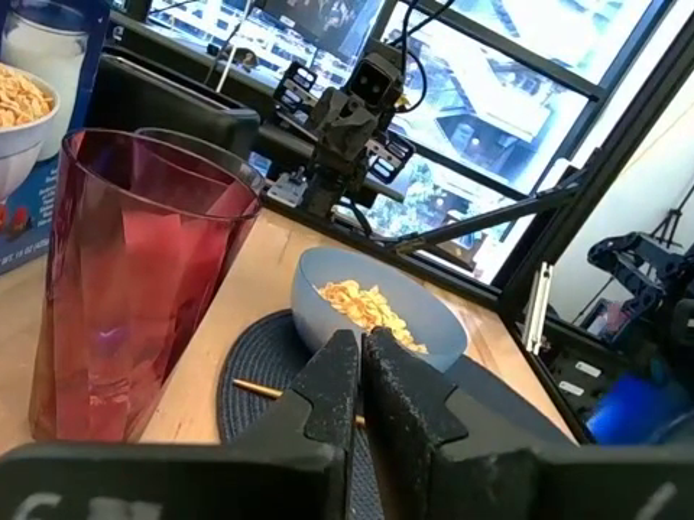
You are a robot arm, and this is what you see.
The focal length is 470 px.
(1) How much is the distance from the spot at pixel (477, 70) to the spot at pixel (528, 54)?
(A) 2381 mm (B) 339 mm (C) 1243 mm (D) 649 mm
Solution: B
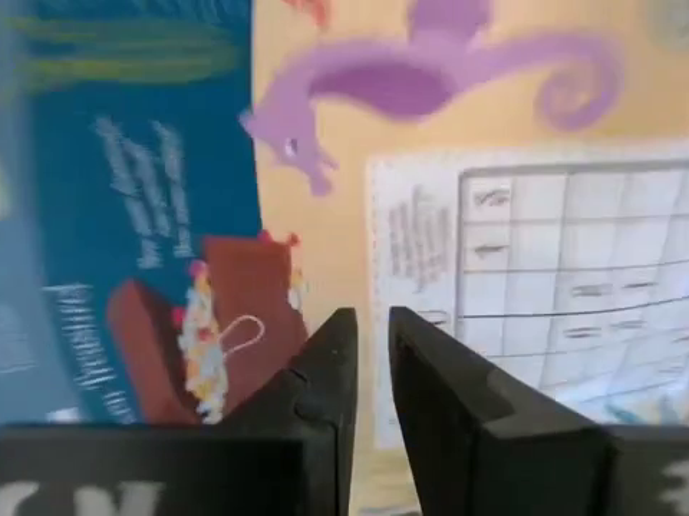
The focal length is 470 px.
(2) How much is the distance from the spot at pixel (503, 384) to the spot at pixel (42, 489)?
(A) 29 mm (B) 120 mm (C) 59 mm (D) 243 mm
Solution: C
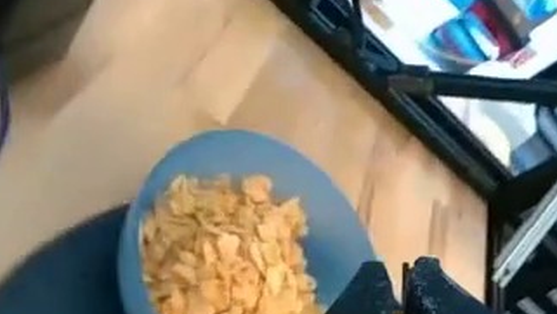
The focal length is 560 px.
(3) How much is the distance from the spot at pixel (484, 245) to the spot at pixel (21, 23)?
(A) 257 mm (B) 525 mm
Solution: B
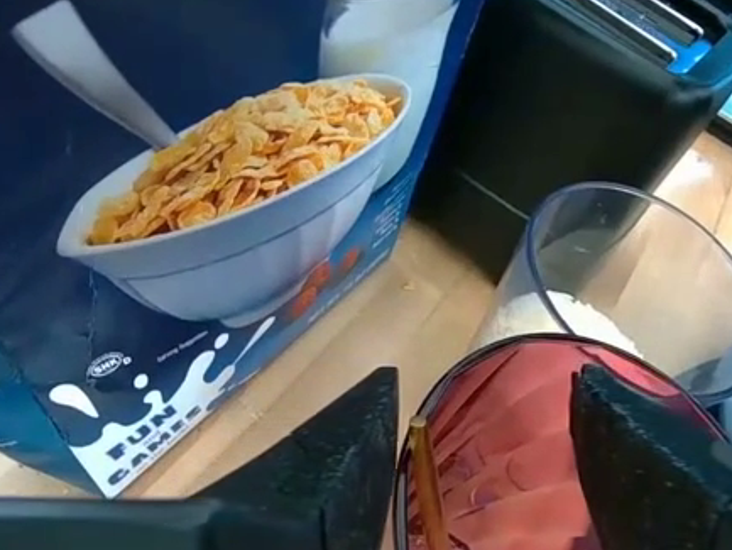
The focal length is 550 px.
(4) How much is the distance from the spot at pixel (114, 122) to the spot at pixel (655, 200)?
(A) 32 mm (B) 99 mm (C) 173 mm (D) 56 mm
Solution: C
